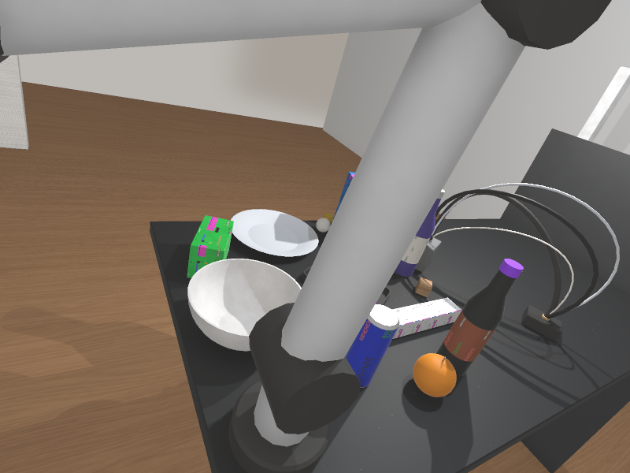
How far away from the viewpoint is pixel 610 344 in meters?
0.895

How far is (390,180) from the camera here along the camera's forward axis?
0.284m

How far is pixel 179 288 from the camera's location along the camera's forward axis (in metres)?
0.659

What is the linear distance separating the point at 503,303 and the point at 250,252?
0.516 meters

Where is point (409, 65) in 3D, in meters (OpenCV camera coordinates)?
(0.072, -0.129, 0.272)

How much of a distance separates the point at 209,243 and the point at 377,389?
39.1 centimetres

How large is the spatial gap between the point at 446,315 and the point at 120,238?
6.031ft

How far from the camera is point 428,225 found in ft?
2.775

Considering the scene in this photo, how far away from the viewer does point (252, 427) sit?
1.424 feet

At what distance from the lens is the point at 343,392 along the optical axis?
1.238ft

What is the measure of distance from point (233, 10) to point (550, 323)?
3.070 feet

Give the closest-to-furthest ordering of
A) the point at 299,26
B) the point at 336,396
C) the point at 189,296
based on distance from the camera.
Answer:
1. the point at 299,26
2. the point at 336,396
3. the point at 189,296

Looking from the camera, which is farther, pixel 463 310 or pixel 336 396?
pixel 463 310

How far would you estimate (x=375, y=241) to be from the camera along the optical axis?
0.303m

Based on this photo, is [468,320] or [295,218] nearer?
[468,320]

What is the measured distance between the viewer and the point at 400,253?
0.319 m

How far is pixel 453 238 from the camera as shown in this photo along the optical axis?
1218 mm

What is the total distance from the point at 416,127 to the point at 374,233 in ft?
0.292

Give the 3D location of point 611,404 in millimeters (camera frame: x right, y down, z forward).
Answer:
(1035, 587, 1255)

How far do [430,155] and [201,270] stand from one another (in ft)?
1.452

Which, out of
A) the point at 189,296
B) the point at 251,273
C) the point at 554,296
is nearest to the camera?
the point at 189,296

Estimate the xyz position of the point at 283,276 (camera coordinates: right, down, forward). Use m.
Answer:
(-0.058, 0.072, 0.656)
